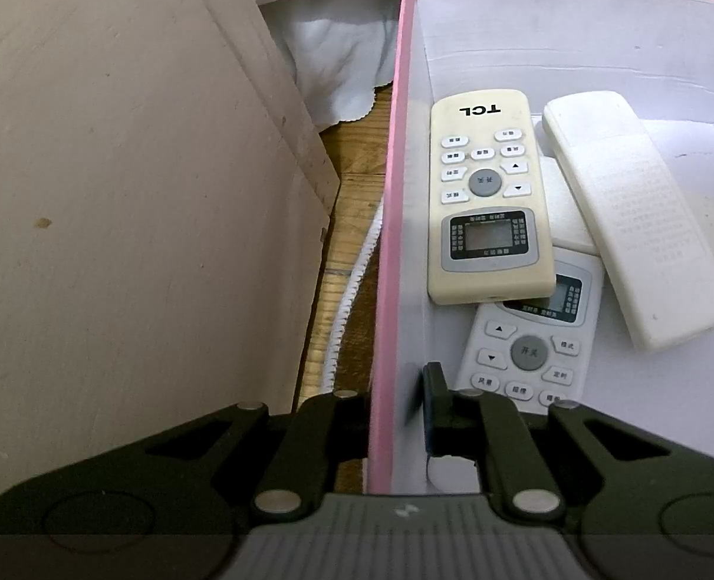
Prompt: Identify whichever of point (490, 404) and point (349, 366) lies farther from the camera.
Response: point (349, 366)

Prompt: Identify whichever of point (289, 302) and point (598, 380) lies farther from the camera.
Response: point (289, 302)

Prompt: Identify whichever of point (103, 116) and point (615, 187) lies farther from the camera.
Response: point (615, 187)

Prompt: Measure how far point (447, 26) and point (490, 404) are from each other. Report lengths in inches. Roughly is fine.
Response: 8

